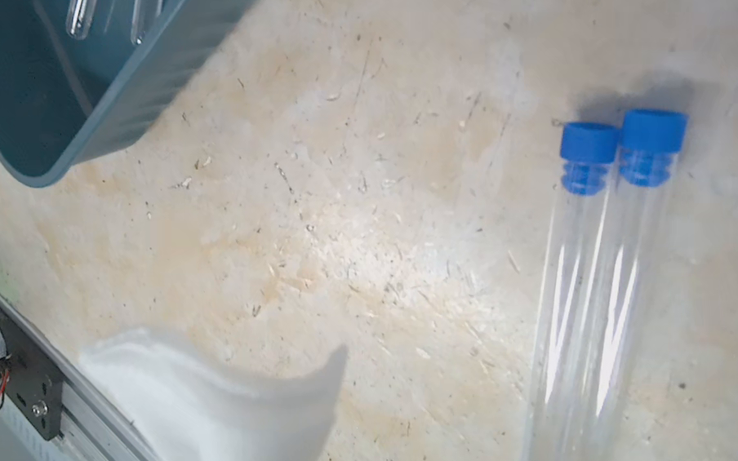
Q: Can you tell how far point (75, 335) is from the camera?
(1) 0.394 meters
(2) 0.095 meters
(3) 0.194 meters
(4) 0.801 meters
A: 1
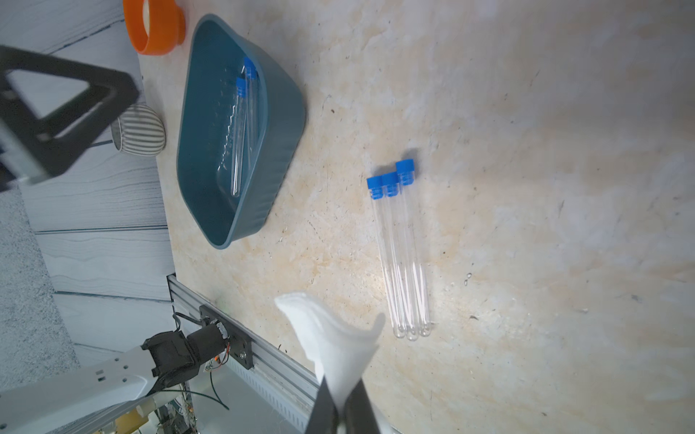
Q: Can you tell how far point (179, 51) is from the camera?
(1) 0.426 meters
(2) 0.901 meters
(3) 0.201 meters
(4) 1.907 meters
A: 1
